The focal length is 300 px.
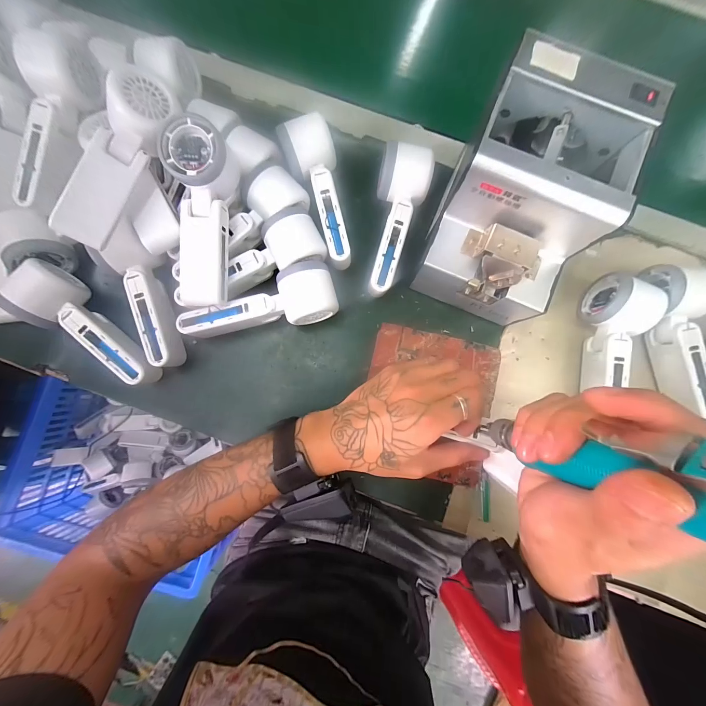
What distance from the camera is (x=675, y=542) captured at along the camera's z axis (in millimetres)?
139

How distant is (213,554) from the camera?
25.13 inches

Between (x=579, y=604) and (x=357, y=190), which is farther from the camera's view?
(x=357, y=190)

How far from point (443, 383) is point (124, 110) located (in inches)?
14.36

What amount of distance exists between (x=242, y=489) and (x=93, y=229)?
0.914ft

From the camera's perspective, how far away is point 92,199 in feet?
0.896

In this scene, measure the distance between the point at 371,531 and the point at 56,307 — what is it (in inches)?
18.03

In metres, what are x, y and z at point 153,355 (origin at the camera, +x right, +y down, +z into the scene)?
(-0.203, 0.002, 0.307)

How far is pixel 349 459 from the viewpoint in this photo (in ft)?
0.839

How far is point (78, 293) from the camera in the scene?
1.057ft

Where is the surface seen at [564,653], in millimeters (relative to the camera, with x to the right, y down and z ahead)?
(156, 221, 221)

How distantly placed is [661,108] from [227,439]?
478 millimetres

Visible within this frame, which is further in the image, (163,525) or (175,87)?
(175,87)

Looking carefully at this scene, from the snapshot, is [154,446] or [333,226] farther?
[154,446]

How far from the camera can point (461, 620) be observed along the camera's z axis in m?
0.837

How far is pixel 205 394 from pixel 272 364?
8.1 centimetres

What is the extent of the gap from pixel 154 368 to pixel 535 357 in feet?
1.434

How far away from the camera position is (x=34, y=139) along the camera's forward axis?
28.6 centimetres

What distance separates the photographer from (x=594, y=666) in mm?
216

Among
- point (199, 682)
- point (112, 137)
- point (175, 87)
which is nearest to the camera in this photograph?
point (199, 682)

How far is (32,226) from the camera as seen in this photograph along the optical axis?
305 millimetres

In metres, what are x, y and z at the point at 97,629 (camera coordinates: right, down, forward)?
(-0.185, 0.201, 0.218)

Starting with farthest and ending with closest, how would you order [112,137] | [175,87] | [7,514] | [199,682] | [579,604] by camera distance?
1. [7,514]
2. [175,87]
3. [112,137]
4. [199,682]
5. [579,604]
